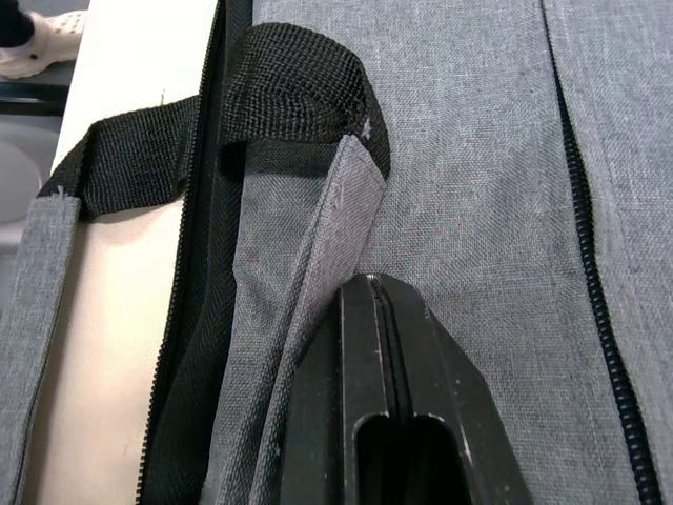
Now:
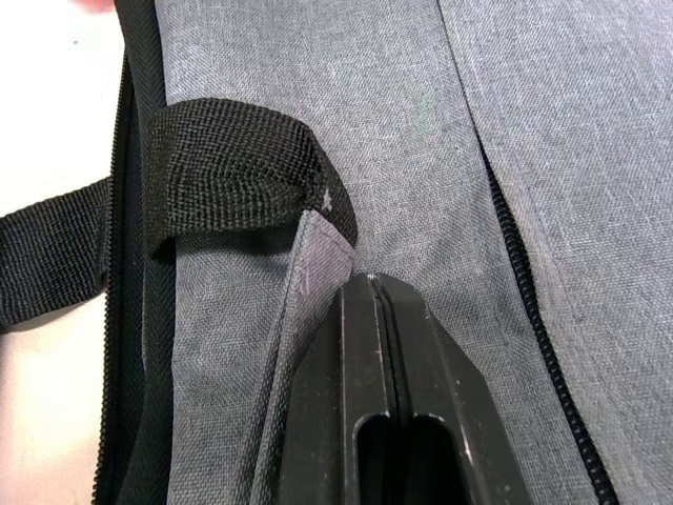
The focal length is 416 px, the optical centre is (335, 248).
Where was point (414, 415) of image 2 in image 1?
on the gripper
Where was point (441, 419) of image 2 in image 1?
on the gripper
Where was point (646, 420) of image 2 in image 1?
out of view
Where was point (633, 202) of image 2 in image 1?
out of view
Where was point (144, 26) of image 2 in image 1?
out of view
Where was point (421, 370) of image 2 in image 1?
on the gripper
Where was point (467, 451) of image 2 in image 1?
on the gripper
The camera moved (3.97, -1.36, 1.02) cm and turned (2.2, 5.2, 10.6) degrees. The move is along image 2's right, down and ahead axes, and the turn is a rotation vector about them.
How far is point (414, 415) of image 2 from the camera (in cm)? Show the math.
Same point in image 1: it moves with the camera, so can't triangulate
Depth ≈ 5.7 cm
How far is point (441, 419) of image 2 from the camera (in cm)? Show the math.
Same point in image 1: it moves with the camera, so can't triangulate
Depth ≈ 5.7 cm
